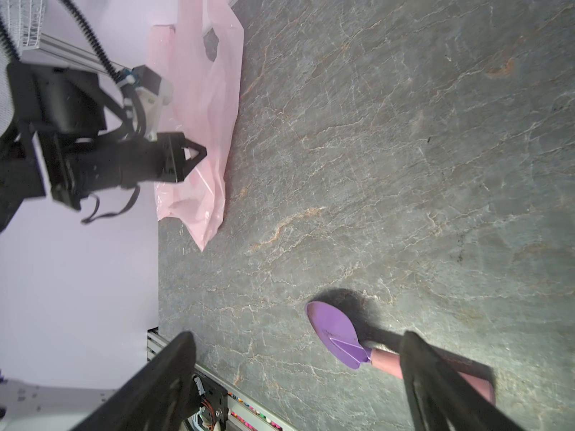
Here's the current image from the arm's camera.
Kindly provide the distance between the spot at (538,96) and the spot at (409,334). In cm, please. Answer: 22.6
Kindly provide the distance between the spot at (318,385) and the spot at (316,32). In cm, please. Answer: 45.0
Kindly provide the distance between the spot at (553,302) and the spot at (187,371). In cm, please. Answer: 26.4
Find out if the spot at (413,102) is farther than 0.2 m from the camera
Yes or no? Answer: yes
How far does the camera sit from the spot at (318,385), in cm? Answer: 33.4
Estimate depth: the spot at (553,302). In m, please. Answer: 0.185
